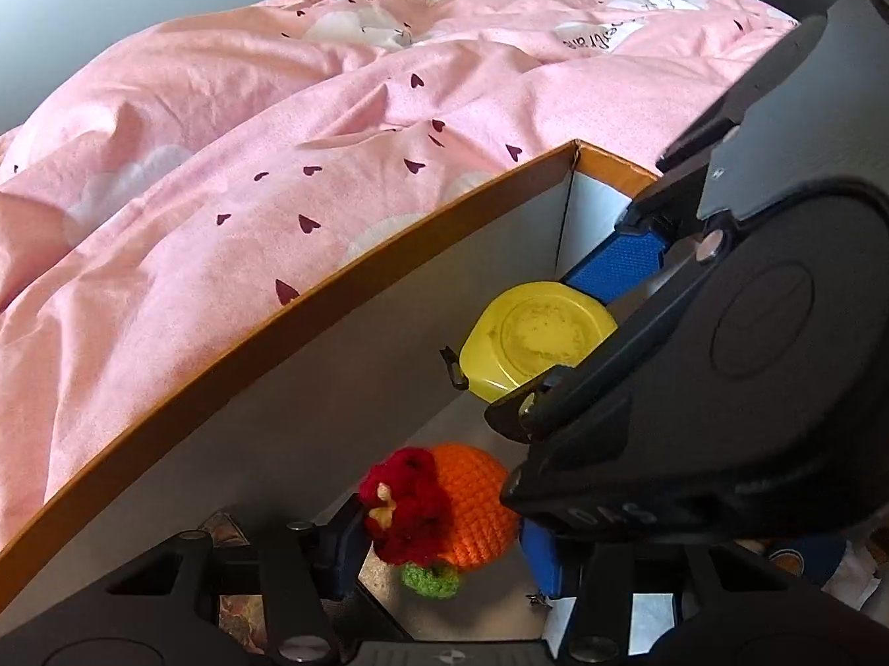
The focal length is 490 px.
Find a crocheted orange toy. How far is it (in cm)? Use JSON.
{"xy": [476, 515], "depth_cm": 13.4}
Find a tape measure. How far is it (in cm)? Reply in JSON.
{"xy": [535, 344], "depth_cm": 16.1}
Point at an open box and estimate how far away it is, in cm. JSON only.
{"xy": [252, 350], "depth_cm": 11.8}
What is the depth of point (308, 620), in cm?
6.8
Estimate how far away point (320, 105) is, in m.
0.334
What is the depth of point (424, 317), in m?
0.168
